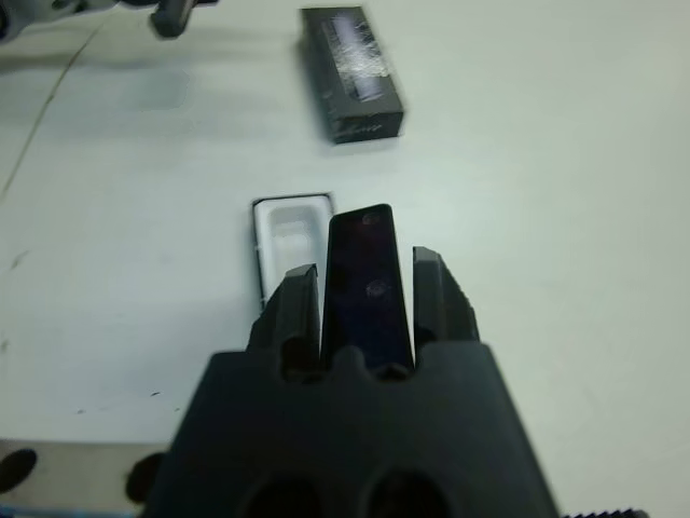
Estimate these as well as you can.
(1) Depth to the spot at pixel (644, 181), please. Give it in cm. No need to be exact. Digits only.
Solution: 27
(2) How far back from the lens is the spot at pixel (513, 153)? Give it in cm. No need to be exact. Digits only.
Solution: 26
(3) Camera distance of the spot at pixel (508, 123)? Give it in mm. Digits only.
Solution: 269
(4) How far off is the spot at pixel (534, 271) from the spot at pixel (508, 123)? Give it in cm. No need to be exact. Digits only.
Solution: 13
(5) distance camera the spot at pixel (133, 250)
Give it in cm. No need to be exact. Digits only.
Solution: 20
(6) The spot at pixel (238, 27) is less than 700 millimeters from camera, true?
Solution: yes
